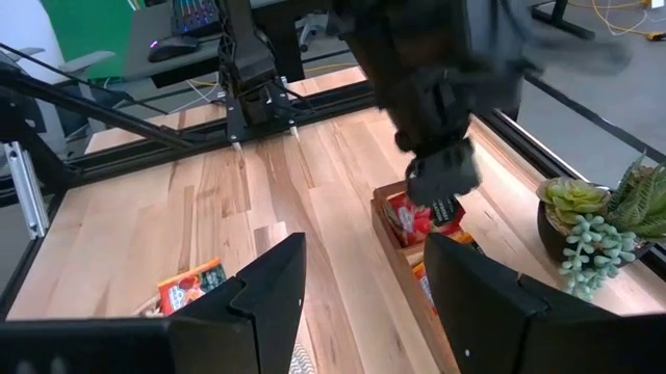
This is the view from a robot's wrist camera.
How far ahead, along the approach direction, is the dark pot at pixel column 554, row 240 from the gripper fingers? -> 20.6 centimeters along the approach axis.
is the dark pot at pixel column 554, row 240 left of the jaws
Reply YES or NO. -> NO.
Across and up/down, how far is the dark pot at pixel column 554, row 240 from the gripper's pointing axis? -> Go 20.9 centimeters right and 11.7 centimeters down.
